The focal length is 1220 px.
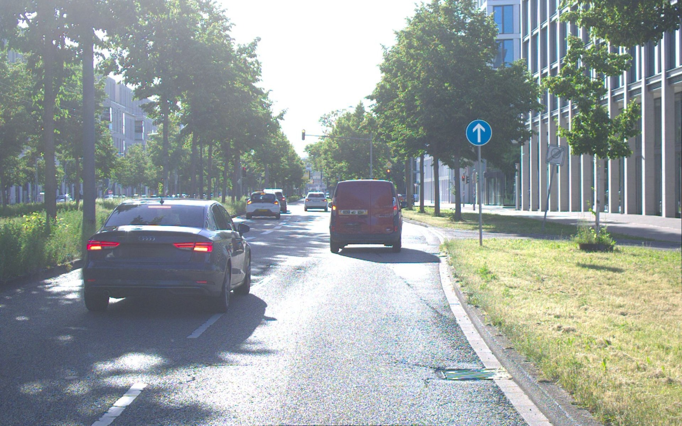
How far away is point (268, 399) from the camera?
29.2 ft

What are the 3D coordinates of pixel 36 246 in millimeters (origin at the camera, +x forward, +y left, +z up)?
(19423, 4821, -595)

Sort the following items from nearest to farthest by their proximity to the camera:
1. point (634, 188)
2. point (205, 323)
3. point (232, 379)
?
1. point (232, 379)
2. point (205, 323)
3. point (634, 188)

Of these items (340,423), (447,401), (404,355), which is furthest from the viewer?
(404,355)

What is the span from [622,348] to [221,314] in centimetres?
553

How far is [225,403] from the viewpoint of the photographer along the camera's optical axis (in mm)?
8761

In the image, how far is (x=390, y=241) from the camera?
29.3 m

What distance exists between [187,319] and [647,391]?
7.09m

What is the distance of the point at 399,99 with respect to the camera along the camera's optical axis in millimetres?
66543

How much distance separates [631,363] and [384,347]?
3.08m

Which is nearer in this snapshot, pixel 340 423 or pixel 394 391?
pixel 340 423

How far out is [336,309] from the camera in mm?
15484

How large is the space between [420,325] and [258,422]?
6103 mm

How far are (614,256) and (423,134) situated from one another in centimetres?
4396

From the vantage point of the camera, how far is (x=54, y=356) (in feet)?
35.5

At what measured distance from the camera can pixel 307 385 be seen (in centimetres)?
956

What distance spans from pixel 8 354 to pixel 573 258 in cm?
1429

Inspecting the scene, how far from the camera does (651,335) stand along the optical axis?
11.4m

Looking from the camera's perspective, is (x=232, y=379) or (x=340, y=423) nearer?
(x=340, y=423)

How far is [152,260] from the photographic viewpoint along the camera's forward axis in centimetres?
1360

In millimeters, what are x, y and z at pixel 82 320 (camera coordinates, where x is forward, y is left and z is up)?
(13878, 2925, -1262)

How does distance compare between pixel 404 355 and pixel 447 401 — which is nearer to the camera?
pixel 447 401

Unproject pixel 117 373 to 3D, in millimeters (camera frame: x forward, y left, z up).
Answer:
(10014, 1821, -1349)
